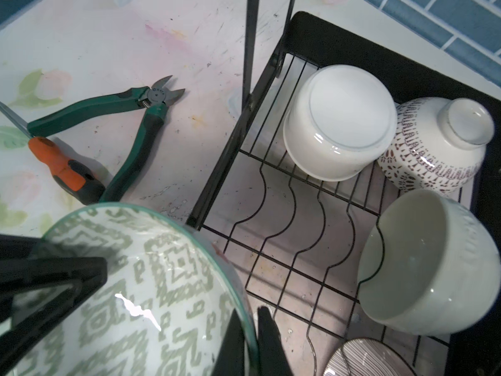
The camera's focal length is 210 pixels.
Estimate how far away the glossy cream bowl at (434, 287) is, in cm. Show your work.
Real size ≈ 9.3 cm
Edge pixels: (416, 334), (454, 201)
Size in the image = √((454 − 416)² + (334 − 201)²) = 138 px
Distance = focal length × real size / size in the image = 210 × 9.3 / 138 = 14.2 cm
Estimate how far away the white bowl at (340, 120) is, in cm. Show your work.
Real size ≈ 9.6 cm
Edge pixels: (304, 82), (371, 161)
Size in the image = √((371 − 304)² + (161 − 82)²) = 104 px
Distance = focal length × real size / size in the image = 210 × 9.6 / 104 = 19.4 cm
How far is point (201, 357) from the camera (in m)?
0.118
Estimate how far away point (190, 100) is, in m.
0.281
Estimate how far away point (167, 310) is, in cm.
12.7
